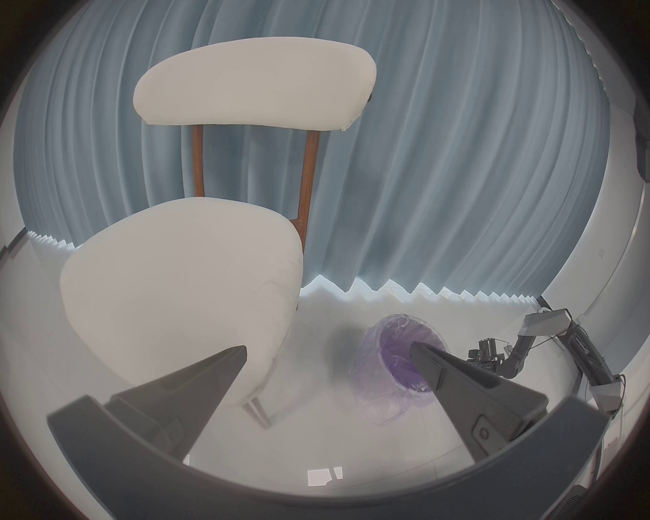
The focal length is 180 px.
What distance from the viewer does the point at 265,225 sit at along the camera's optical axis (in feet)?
0.978

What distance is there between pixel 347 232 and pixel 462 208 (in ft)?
1.596

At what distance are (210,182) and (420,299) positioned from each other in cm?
108.6

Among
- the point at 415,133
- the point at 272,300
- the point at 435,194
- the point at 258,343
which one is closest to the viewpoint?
the point at 258,343

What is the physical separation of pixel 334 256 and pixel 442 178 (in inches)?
21.35

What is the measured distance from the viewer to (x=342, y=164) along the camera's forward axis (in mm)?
518

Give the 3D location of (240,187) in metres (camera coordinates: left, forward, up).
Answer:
(0.281, 0.519, 0.243)

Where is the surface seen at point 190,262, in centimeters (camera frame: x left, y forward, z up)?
(17.3, 19.0, -0.1)

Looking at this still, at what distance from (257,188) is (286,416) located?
26.58 inches

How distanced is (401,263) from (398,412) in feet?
2.148

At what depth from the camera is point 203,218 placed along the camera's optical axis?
0.273 m

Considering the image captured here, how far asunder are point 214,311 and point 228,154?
0.503 meters

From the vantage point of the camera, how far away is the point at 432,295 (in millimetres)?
942

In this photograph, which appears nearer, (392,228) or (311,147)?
(311,147)

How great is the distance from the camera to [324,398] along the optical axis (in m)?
0.452

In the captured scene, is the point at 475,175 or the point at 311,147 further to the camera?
the point at 475,175

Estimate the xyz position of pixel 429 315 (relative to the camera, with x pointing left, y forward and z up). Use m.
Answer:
(-0.543, 0.807, -0.283)

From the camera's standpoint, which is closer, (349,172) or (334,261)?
(349,172)

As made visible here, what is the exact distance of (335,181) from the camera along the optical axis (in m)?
0.542

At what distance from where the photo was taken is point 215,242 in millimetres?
230

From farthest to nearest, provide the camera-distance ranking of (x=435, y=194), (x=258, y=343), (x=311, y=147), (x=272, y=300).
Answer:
(x=435, y=194), (x=311, y=147), (x=272, y=300), (x=258, y=343)

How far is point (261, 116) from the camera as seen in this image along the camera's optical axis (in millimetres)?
256

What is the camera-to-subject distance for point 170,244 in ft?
0.665
